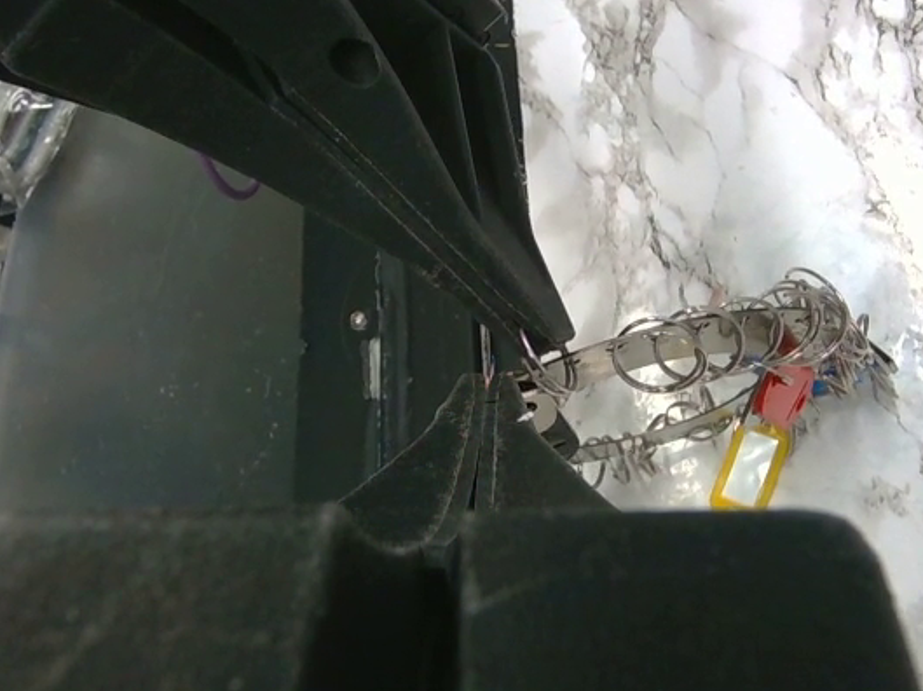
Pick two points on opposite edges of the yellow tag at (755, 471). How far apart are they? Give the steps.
Real span ≈ 2.2 cm
Edge pixels: (725, 460), (777, 479)
Span in pixels = sqrt((777 - 725)^2 + (479 - 460)^2) = 55 px
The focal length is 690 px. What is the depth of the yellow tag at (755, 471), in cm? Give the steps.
Depth = focal length * real span / span in pixels = 690 * 2.2 / 55 = 27.6 cm
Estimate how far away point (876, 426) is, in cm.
26.9
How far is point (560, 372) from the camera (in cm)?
17.4
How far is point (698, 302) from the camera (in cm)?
31.7
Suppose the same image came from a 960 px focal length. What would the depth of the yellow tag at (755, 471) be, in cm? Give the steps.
Depth = focal length * real span / span in pixels = 960 * 2.2 / 55 = 38.4 cm
